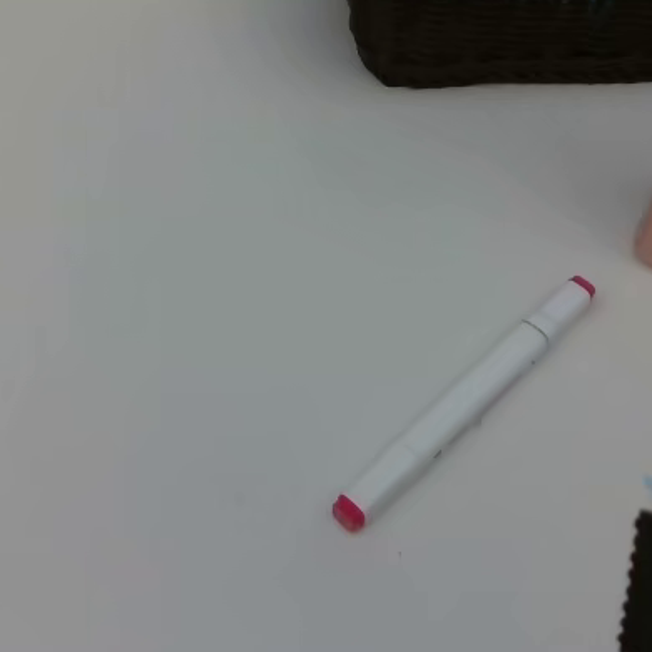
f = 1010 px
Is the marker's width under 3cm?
Yes
